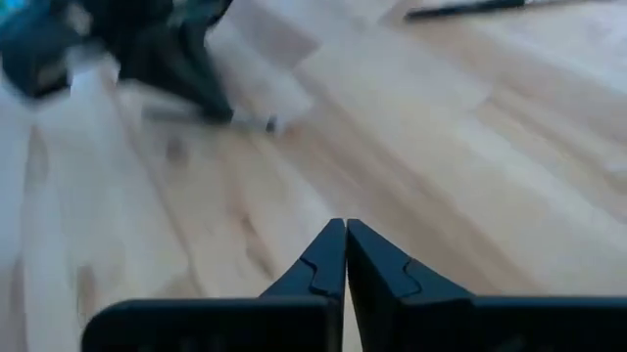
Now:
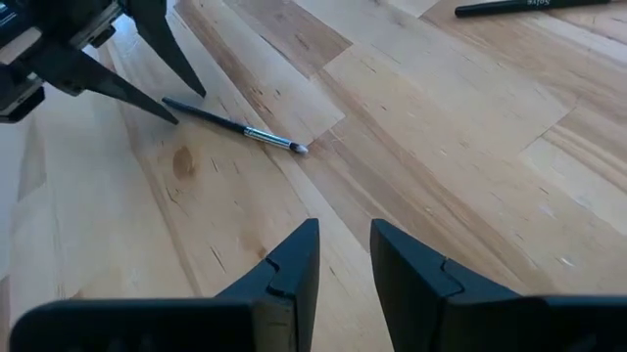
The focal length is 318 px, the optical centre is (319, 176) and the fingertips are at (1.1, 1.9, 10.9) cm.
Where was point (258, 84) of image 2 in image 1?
[241, 81]
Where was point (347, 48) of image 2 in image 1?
[318, 47]
